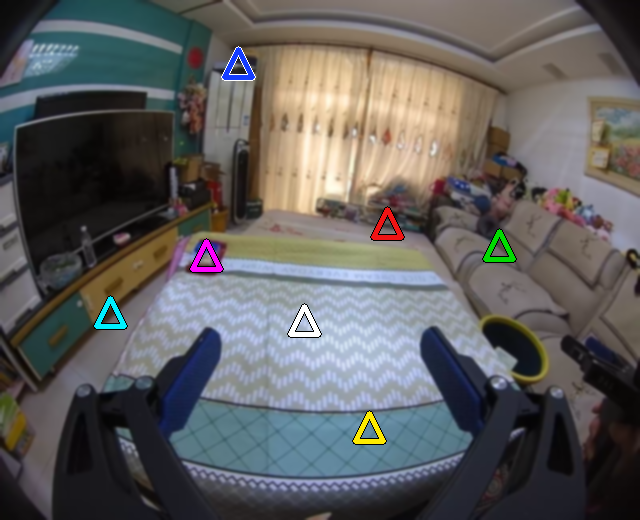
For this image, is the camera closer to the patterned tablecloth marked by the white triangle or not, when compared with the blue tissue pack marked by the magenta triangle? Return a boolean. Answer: True
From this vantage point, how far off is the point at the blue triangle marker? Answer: That's 1.918 m.
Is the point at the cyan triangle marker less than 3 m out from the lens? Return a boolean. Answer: True
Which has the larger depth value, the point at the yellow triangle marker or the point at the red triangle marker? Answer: The point at the red triangle marker is further.
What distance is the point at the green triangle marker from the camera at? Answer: 1.863 m, roughly.
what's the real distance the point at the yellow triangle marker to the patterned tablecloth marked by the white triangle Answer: Looks like 0.204 m.
